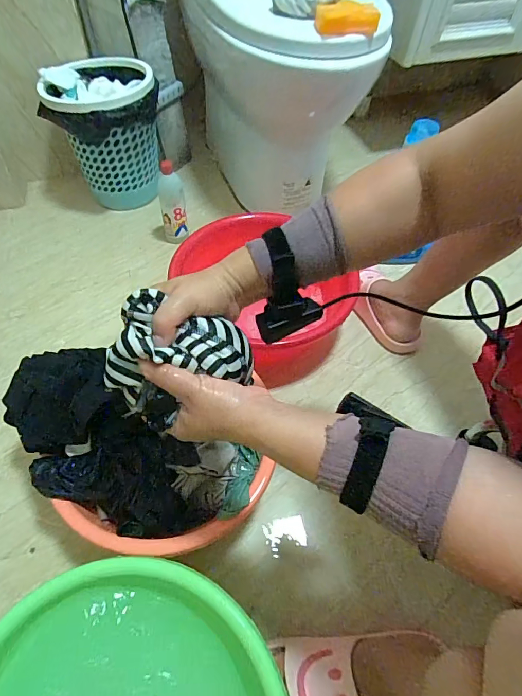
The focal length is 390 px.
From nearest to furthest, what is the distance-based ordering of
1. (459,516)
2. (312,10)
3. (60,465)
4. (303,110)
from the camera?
(459,516) → (60,465) → (312,10) → (303,110)

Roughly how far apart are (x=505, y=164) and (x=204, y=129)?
1083 mm

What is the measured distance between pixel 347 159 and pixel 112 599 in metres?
1.23

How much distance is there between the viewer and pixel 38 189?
3.510 feet

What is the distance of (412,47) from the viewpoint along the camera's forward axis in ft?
3.27

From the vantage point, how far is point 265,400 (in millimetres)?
351

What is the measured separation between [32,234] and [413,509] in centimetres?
109.0

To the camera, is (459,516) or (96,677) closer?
(459,516)

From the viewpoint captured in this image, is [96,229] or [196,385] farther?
[96,229]

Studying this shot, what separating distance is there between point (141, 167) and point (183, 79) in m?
0.30

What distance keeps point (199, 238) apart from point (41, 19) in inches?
25.12

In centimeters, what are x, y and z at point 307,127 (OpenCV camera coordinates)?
(9.2, -47.8, 87.3)

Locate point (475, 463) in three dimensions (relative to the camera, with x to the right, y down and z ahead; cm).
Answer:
(15.0, 8.3, 29.2)

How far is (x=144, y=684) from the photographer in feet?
1.42

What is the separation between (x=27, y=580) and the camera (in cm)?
53.7

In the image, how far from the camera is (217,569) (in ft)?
1.91

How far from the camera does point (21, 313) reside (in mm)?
840

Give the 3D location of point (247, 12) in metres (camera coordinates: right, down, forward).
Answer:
(-0.041, -0.788, 0.936)

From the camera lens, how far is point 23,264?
3.046 ft

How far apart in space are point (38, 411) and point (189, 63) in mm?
1020

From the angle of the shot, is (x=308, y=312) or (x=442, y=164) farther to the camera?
(x=308, y=312)

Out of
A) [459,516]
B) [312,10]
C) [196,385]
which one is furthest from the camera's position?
[312,10]

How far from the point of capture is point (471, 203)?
377 mm
